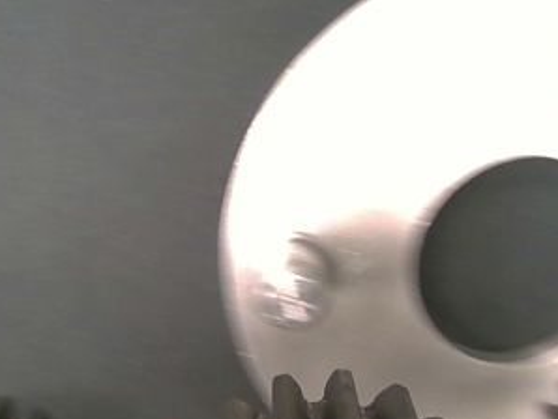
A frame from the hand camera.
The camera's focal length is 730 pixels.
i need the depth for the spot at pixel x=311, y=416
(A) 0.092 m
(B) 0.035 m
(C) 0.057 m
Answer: A
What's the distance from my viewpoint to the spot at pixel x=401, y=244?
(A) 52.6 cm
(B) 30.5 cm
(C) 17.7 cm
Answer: C
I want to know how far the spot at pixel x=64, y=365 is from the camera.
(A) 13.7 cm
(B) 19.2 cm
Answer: B
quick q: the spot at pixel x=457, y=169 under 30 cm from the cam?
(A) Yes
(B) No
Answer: A
